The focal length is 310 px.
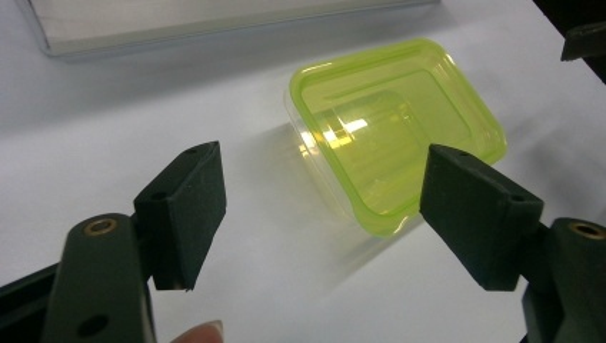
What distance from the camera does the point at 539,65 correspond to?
396 mm

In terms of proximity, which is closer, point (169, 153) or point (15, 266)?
point (15, 266)

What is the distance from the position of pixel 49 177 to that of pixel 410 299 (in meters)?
0.229

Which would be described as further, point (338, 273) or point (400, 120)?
point (400, 120)

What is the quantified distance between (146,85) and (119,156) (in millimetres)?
53

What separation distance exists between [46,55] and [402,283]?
26.9 centimetres

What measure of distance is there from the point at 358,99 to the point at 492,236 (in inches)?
7.90

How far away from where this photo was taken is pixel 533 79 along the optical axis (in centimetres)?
37.7

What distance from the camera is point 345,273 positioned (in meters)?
0.200

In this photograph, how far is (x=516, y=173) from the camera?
0.298 meters

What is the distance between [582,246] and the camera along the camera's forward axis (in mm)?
63

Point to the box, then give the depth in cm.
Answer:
(393,129), 26.3 cm

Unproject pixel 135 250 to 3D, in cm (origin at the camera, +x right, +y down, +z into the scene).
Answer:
(-3.3, 1.6, 6.1)

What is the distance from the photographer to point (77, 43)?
0.187m

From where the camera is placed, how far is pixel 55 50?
7.24 inches

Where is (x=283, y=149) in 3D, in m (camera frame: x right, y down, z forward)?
(-0.014, -0.016, 0.220)

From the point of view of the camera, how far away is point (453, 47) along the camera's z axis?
1.124ft

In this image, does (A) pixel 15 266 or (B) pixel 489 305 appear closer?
(A) pixel 15 266
